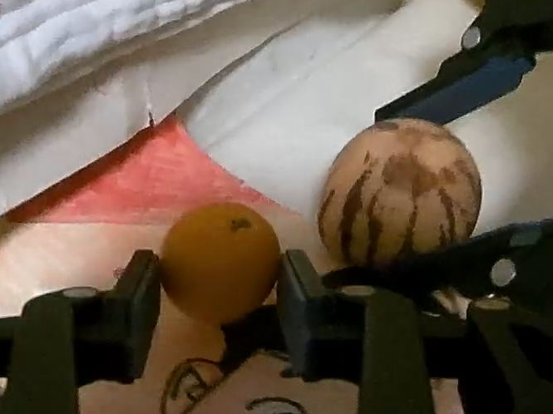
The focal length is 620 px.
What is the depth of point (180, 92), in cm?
22.6
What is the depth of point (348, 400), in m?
0.154
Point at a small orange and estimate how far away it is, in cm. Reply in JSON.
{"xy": [219, 266], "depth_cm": 15.8}
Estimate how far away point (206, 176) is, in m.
0.233
